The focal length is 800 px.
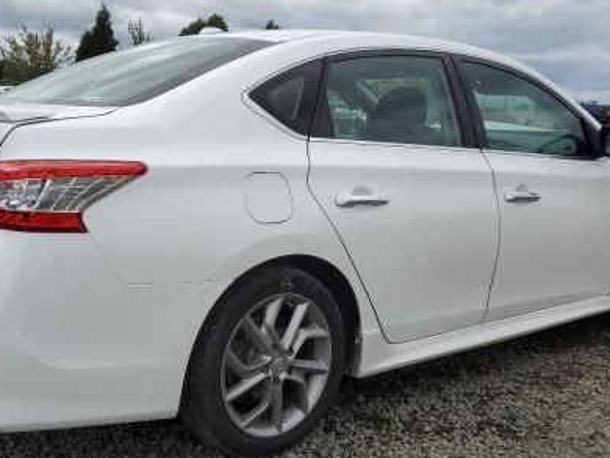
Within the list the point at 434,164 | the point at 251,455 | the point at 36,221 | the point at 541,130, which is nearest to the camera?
the point at 36,221

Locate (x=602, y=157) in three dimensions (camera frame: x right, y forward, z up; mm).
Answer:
(1542, 4211, 373)

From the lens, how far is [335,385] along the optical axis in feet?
9.84

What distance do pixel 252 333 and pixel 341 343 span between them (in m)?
0.40

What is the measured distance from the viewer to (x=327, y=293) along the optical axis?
9.48ft

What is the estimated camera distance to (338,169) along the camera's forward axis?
2940 millimetres

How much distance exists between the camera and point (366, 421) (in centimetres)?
325

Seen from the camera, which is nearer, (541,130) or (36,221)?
(36,221)

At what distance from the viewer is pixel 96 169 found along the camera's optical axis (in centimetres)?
236

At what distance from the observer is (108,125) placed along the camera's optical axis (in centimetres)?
249

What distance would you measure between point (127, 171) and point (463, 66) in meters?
1.87

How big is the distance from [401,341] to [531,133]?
4.39 feet

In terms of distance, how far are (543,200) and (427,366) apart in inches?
38.0

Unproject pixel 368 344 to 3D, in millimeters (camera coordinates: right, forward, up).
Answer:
(243, 3093, -445)

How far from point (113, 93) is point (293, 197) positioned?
769 mm

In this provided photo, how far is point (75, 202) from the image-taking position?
2.32 metres

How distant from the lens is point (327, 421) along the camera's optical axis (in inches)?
127

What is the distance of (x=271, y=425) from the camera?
2865 millimetres

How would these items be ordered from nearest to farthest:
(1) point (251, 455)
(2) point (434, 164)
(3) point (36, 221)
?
(3) point (36, 221), (1) point (251, 455), (2) point (434, 164)

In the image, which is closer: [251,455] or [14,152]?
[14,152]

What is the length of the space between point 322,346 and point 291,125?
2.66 ft

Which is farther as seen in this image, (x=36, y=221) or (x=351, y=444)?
(x=351, y=444)

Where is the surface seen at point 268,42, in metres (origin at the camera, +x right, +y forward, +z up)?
(-0.14, 3.15, 0.73)
